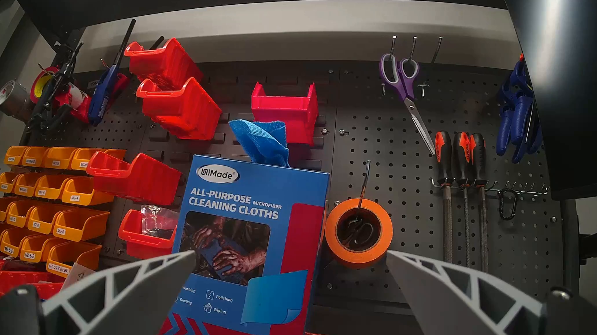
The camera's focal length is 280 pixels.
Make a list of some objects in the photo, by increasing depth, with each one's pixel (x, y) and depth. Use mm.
1. red plastic bin: [140, 245]; 411 mm
2. orange tape roll: [375, 248]; 450 mm
3. red plastic bin: [299, 114]; 468 mm
4. purple scissors: [403, 83]; 492 mm
5. red plastic bin: [147, 179]; 495 mm
6. yellow plastic bin: [61, 257]; 542 mm
7. red plastic bin: [168, 67]; 544 mm
8. yellow plastic bin: [77, 225]; 577 mm
9. yellow plastic bin: [79, 160]; 579 mm
10. yellow plastic bin: [41, 219]; 582 mm
11. yellow plastic bin: [80, 191]; 587 mm
12. yellow plastic bin: [17, 212]; 594 mm
13. yellow plastic bin: [59, 157]; 600 mm
14. yellow plastic bin: [25, 184]; 605 mm

